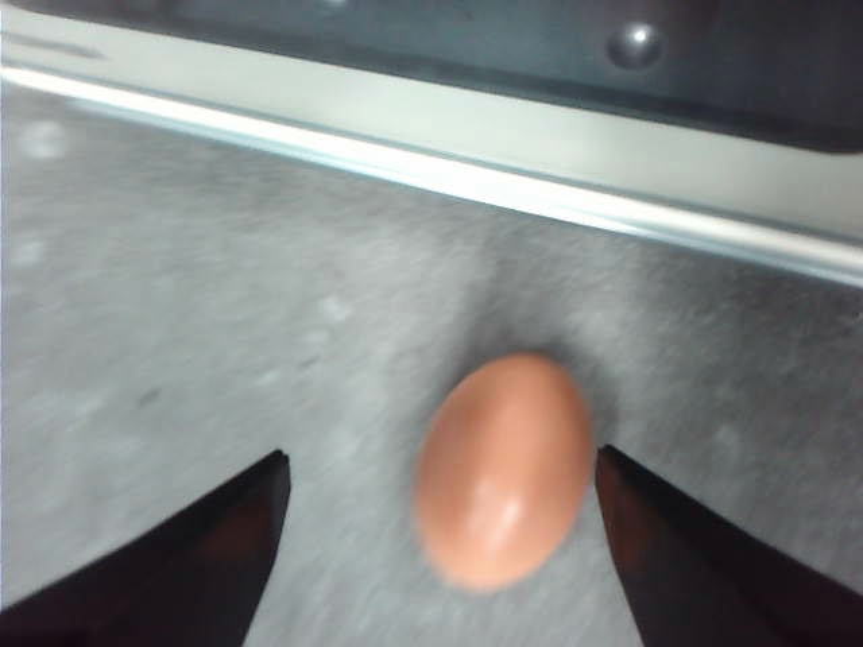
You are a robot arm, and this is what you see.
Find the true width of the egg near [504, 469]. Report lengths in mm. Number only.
43

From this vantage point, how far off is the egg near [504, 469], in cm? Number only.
14.6

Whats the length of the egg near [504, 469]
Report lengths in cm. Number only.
6.2

